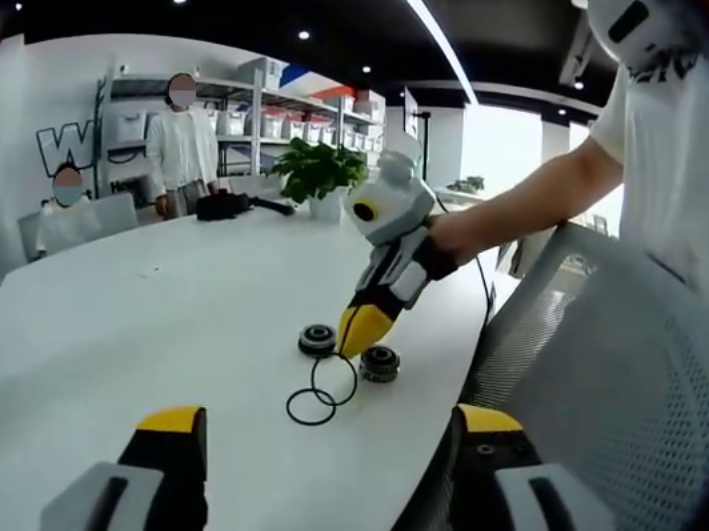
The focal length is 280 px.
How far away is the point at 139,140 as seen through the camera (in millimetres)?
1484

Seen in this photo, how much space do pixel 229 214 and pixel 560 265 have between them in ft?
3.464

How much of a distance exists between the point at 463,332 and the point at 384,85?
5.617m

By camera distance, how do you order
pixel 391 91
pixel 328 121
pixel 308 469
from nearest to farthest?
pixel 308 469 → pixel 328 121 → pixel 391 91

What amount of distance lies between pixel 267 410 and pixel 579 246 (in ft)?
1.238

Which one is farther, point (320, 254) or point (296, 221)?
point (296, 221)

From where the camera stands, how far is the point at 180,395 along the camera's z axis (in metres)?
0.212

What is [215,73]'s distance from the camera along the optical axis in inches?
91.83

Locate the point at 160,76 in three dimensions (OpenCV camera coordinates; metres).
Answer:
(-1.518, -1.573, 1.469)

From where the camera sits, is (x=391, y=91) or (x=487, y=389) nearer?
(x=487, y=389)

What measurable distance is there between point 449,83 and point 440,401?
5478 millimetres

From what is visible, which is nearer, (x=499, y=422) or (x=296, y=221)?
(x=499, y=422)

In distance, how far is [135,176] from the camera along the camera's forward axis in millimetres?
1902

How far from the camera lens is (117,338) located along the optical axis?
0.888ft

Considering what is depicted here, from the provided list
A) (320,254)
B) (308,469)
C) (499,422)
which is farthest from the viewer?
(320,254)

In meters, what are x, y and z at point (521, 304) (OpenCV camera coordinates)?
(0.232, 0.050, 0.337)

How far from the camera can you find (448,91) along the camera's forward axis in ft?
15.467

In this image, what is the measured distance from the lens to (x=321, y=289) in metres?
0.458

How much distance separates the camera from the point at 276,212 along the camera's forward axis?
1.131 meters

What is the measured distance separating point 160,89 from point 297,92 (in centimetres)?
222.4

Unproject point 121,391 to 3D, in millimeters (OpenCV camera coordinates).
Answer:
(-240, 128, 194)

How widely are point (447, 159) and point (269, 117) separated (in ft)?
13.007

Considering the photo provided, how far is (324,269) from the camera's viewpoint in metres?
0.545
